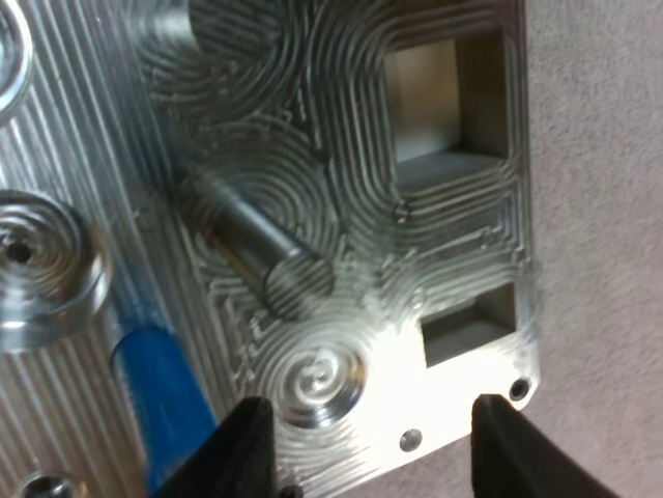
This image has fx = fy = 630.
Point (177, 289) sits 16.9 centimetres from the camera.
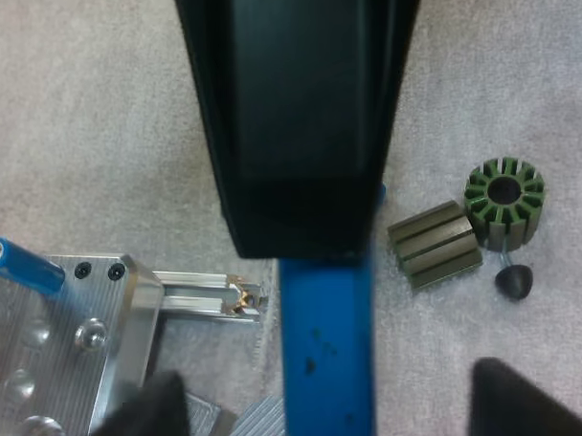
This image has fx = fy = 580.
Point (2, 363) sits 33.0 centimetres from the camera.
